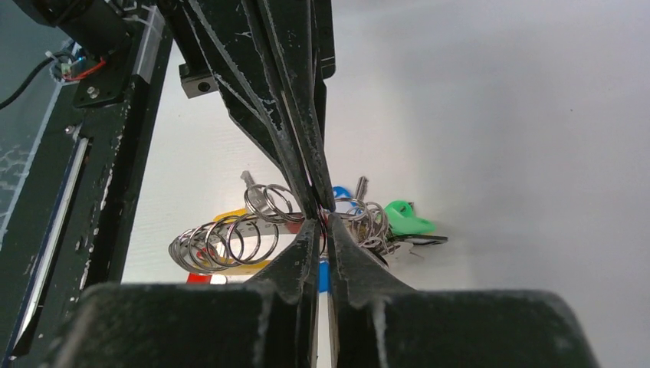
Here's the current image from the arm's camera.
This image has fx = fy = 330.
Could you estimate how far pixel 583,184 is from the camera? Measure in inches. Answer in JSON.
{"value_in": 9.7}
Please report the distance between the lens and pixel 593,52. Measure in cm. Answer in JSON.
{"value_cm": 28.8}
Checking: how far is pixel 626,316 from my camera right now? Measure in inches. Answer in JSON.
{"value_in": 8.3}
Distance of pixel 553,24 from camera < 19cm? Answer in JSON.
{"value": false}
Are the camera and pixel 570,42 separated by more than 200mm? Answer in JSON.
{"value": true}
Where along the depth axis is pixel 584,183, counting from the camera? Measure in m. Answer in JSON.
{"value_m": 0.248}
